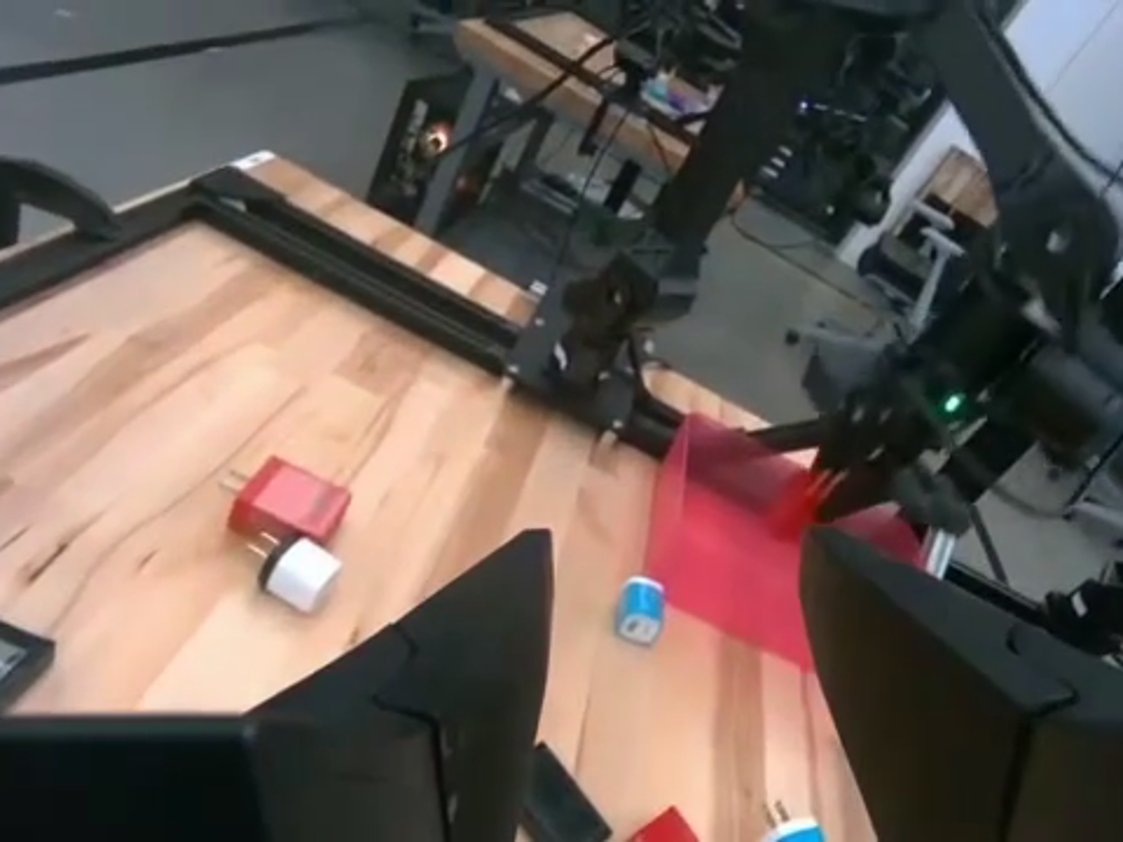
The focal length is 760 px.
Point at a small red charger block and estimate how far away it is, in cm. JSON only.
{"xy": [293, 504], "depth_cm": 45.6}
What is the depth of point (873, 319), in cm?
422.1
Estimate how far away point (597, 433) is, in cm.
72.5
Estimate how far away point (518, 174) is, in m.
3.009
